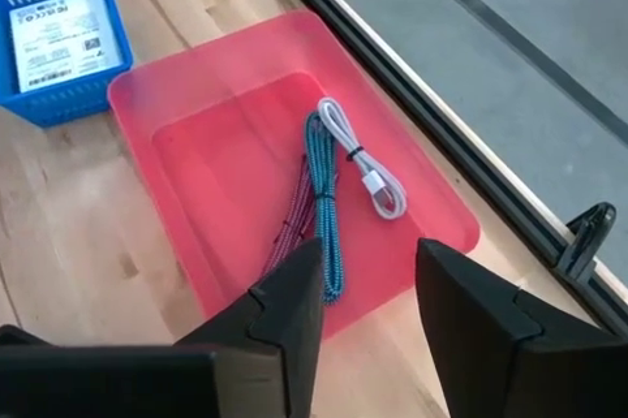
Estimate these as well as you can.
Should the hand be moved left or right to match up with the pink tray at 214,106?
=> left
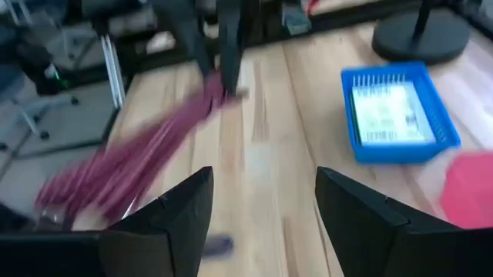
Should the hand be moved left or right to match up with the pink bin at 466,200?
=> right
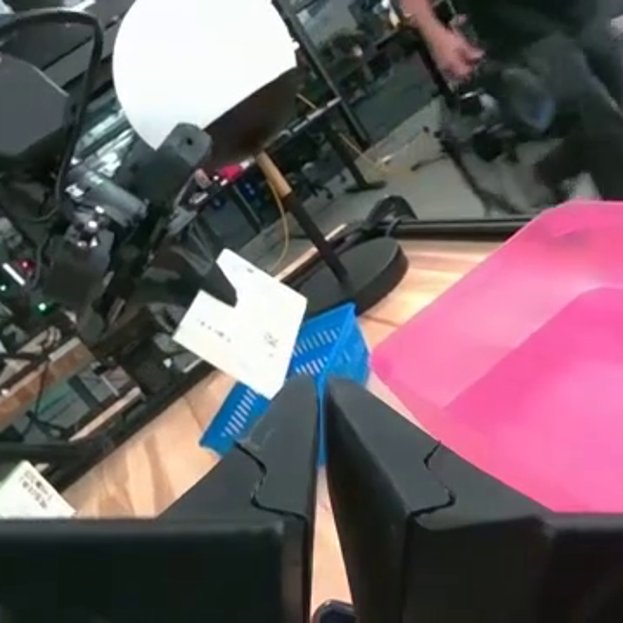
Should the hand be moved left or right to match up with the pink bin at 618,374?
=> right
